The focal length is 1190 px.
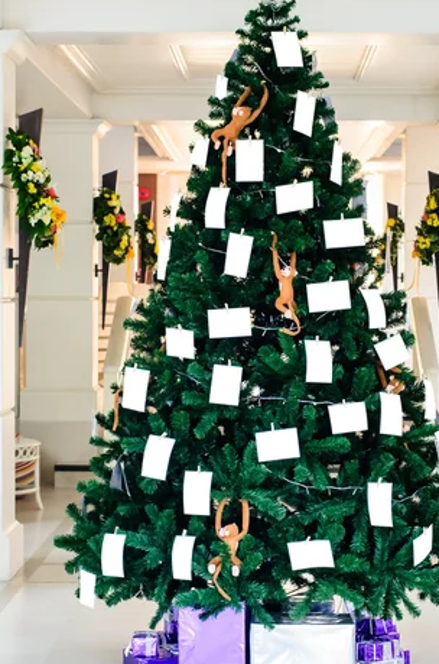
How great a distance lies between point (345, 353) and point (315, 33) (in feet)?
7.47

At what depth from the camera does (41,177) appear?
5.68 m

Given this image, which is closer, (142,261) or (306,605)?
(306,605)

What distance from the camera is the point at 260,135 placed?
4.20 meters

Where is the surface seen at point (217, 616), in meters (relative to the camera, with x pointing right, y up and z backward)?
(-0.01, -0.98, -4.12)

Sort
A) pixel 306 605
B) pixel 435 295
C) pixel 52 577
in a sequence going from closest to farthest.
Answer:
1. pixel 306 605
2. pixel 52 577
3. pixel 435 295

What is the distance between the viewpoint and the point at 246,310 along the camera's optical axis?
4030 millimetres

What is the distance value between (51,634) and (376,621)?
4.50ft

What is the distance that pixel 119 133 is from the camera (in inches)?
414

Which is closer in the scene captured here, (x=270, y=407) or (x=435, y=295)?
(x=270, y=407)

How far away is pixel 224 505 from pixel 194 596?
0.32 meters

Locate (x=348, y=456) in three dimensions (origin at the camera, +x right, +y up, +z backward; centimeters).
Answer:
(45, -43, -411)

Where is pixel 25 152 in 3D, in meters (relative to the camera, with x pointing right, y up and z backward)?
(-0.92, 0.85, -5.65)

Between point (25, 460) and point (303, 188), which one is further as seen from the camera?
point (25, 460)

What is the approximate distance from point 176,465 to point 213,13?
2563mm

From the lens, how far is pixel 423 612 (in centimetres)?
524

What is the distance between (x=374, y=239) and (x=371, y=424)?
2.17 feet

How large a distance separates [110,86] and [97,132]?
0.40 metres

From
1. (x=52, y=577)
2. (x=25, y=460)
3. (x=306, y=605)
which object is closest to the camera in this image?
(x=306, y=605)

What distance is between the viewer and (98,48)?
7.19 meters

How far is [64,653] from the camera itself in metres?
4.63

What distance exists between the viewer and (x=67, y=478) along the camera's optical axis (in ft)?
29.0

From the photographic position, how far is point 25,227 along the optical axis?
19.2ft
